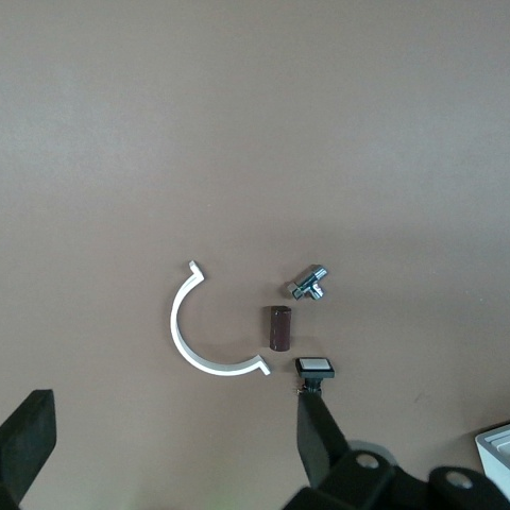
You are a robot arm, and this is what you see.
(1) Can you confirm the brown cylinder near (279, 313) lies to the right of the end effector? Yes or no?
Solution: Yes
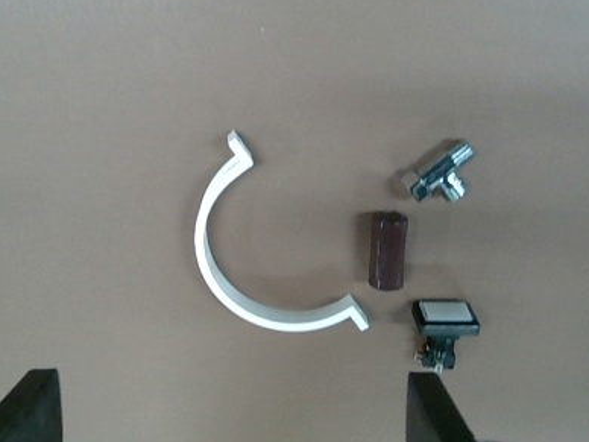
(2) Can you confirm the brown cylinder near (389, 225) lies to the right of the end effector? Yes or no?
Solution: Yes
